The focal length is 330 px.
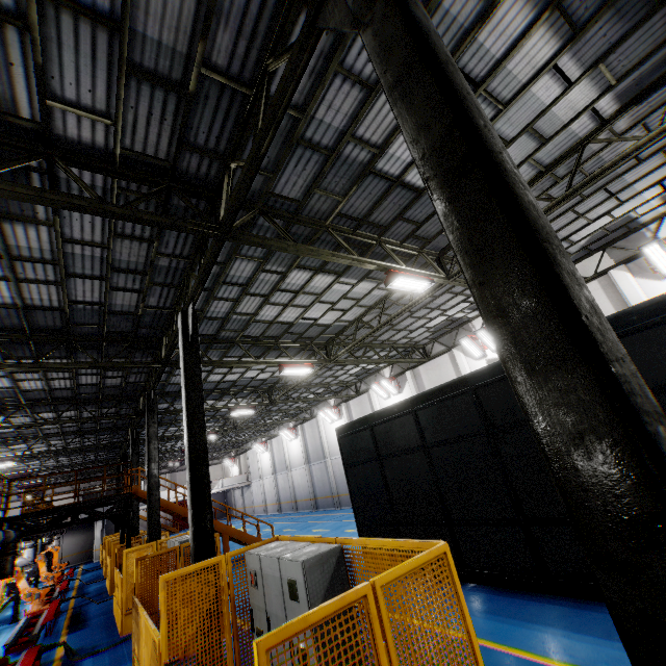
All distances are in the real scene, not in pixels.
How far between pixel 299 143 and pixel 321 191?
4.58 ft

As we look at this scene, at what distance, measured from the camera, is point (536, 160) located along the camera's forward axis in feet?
28.2

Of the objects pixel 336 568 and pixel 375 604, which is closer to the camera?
pixel 375 604

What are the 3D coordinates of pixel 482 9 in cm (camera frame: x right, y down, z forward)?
(236, -511, 527)

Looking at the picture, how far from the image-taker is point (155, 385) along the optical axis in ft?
46.3

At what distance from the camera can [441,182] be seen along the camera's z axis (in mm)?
2182

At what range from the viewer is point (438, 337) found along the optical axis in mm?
20609

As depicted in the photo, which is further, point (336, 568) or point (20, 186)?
point (20, 186)

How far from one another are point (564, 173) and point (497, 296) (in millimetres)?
10200

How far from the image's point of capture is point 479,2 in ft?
17.0

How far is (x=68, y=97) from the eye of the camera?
5.11m

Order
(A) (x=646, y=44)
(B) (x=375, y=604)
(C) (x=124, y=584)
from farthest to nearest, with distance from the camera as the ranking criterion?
(C) (x=124, y=584), (A) (x=646, y=44), (B) (x=375, y=604)

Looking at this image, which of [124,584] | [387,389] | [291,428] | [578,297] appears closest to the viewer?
[578,297]

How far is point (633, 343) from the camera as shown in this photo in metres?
5.67

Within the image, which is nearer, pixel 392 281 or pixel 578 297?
pixel 578 297

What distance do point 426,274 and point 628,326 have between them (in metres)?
5.63

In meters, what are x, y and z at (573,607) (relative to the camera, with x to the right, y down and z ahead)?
(4.28, 4.87, 5.91)

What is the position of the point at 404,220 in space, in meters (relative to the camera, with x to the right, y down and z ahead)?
(2.03, -3.22, 9.48)

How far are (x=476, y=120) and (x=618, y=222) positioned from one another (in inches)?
574

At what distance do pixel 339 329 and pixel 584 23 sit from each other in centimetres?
1222

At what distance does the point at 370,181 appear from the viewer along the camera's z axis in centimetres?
800

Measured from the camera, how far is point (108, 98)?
524 centimetres

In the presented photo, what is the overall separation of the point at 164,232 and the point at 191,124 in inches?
116
